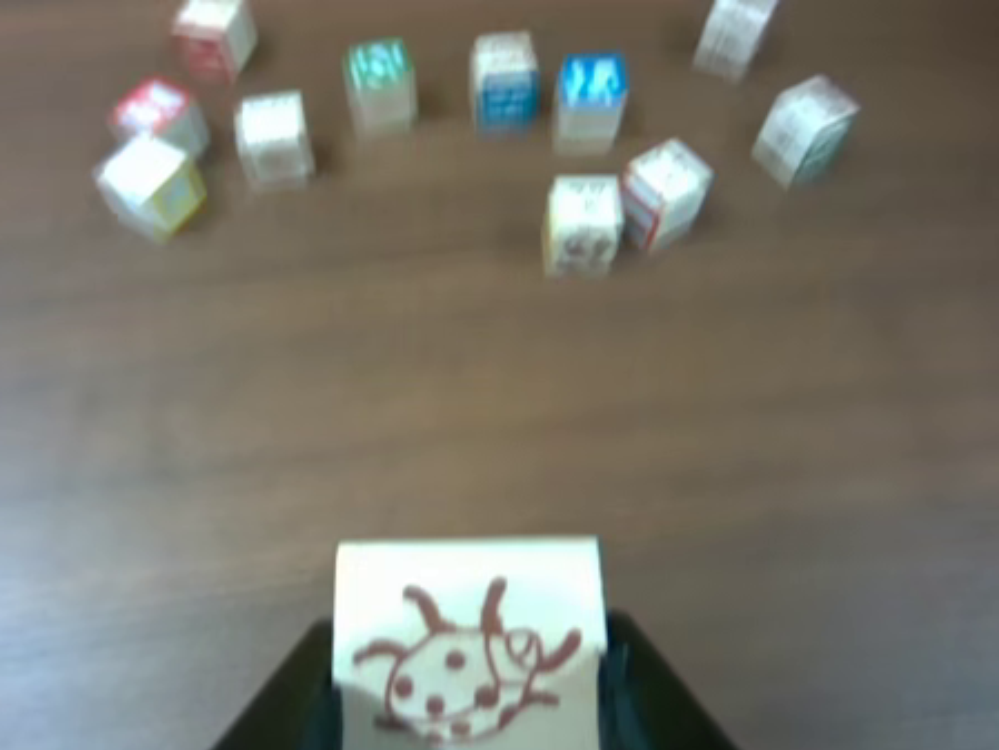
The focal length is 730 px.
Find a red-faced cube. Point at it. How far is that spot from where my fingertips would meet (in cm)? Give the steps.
Where the fingertips would meet: pixel (470, 658), depth ≈ 9.5 cm
Red-faced cube: pixel (214, 56), depth ≈ 40.3 cm
Ahead = object depth - fingertip depth = 40.3 - 9.5 = 30.8 cm
Right of the fingertips ≈ -14.7 cm
Down from the fingertips ≈ -22.8 cm
Total distance = √(ahead² + right² + down²) = √(30.8² + (-14.7)² + (-22.8)²) = 41.0 cm
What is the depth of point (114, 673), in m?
0.264
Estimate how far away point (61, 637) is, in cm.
27.0
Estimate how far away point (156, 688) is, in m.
0.262
